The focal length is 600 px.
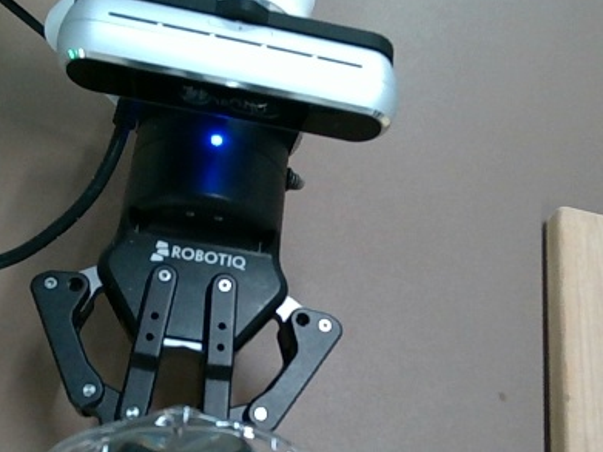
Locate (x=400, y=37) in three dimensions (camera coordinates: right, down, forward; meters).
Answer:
(0.074, -0.142, 0.480)

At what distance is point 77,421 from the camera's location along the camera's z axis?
0.282 meters

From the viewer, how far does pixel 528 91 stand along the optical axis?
0.472m

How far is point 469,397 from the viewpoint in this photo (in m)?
0.331

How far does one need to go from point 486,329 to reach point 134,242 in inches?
8.78

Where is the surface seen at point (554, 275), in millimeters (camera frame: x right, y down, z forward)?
(150, 30, 372)

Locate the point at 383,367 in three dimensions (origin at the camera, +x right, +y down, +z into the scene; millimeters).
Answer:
(45, 79, 330)

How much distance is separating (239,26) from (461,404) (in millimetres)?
236

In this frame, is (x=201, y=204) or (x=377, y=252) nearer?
(x=201, y=204)

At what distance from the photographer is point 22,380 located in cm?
28.7

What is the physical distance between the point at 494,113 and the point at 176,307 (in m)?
0.321

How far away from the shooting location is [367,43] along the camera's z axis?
204 mm

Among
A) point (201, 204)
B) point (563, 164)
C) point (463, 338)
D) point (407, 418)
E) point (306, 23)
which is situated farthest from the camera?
point (563, 164)

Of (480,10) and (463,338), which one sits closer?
(463,338)

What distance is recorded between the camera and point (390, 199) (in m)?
0.394

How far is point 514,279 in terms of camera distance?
1.244ft

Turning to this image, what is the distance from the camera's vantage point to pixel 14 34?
0.411 metres

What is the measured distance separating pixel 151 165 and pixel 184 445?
0.117m

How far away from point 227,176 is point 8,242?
176 mm

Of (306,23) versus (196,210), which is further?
(196,210)

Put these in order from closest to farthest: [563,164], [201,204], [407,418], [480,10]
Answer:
[201,204], [407,418], [563,164], [480,10]

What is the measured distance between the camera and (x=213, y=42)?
7.37 inches

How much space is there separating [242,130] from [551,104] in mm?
320
